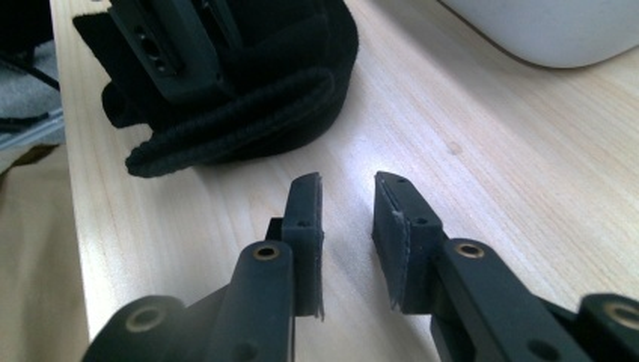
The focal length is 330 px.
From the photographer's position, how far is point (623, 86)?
0.442ft

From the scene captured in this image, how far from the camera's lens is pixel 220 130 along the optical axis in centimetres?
12.1

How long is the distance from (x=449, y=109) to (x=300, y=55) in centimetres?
6.9

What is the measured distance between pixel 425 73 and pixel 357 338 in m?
0.117

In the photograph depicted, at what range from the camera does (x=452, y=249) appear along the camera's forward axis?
0.225 ft

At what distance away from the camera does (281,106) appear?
12.1 centimetres

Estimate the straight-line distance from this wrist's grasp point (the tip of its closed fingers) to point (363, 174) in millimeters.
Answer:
23

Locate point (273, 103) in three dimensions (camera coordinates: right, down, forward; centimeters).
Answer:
(-1.7, -2.8, 11.9)

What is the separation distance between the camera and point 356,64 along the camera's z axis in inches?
6.32

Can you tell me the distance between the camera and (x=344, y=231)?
4.79 inches

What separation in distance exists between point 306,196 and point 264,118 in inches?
1.89

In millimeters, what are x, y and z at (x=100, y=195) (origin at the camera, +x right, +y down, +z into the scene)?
(-97, 7, 145)

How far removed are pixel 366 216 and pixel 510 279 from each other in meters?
0.066

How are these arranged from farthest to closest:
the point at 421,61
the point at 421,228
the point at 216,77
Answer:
the point at 421,61 > the point at 216,77 > the point at 421,228

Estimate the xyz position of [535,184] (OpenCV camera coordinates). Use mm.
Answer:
(80, 2, 120)

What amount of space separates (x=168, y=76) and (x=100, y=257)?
0.079 meters

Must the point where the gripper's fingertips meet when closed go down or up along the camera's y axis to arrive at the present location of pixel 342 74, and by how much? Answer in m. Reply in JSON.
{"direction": "up", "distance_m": 0.051}

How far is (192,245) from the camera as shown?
12.8 cm

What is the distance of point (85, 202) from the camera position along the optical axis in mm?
144

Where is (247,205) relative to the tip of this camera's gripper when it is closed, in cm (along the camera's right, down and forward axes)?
(-3.8, 0.4, 2.0)

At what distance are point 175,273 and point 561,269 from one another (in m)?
0.134

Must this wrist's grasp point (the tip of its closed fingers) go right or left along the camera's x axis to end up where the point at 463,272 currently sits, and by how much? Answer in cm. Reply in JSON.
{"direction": "right", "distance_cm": 1.9}

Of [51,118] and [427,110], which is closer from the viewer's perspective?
[427,110]

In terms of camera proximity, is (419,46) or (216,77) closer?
(216,77)

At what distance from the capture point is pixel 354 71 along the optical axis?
159mm

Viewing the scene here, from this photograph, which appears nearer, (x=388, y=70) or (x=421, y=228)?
(x=421, y=228)

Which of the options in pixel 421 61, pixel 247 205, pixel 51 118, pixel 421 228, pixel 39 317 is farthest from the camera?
pixel 51 118
